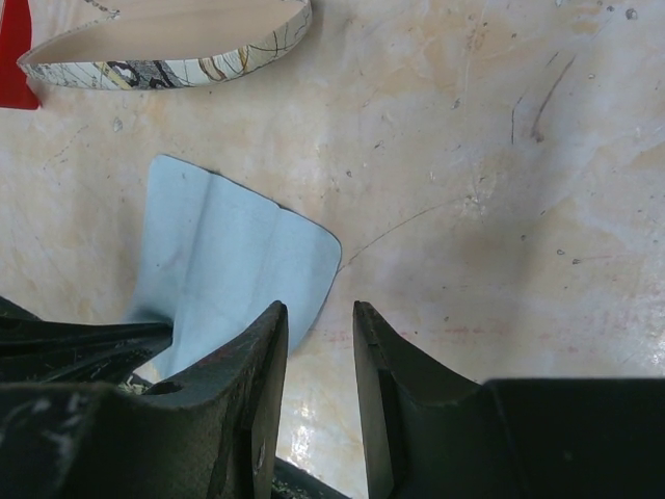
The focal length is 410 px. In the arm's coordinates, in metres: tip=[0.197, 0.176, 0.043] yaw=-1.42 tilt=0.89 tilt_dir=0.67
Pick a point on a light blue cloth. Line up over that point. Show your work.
Light blue cloth: pixel (224, 254)
Where the gripper would land: (364, 290)
Gap right in the image ≈ -0.083 m
Gap up in the image ≈ 0.010 m
Image right, in the arm's axes = (cos(yaw), sin(yaw)) = (cos(-1.42), sin(-1.42)) = (0.150, -0.989)
Image up, in the arm's axes = (-sin(yaw), cos(yaw)) = (0.989, 0.150)
Move = gap right × image right + gap up × image up = -0.083 × (0.150, -0.989) + 0.010 × (0.989, 0.150) = (-0.003, 0.084) m
Target = tip + move = (0.197, 0.176) + (-0.003, 0.084) = (0.194, 0.260) m
Distance to move = √((-0.003)² + 0.084²) = 0.084 m
Lined up before moving (within 0.02 m)? 0.084 ≥ 0.02, so no
